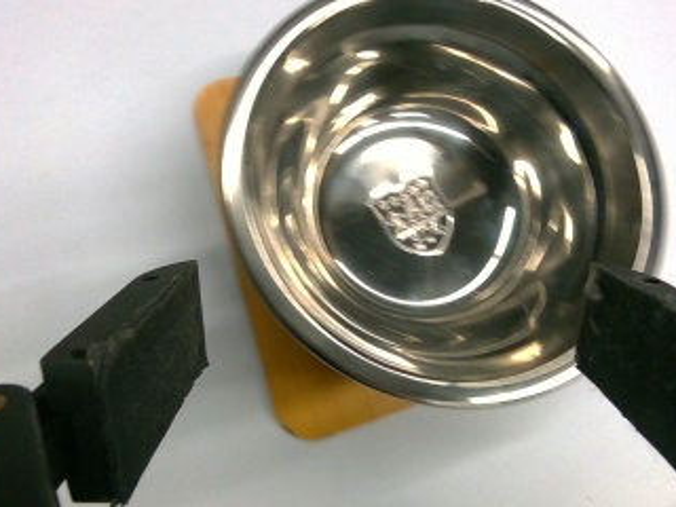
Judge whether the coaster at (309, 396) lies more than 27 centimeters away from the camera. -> no
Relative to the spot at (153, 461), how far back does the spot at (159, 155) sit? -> 2.4 centimeters
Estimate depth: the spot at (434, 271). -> 17.5 centimeters
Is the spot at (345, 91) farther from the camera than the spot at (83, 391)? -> yes
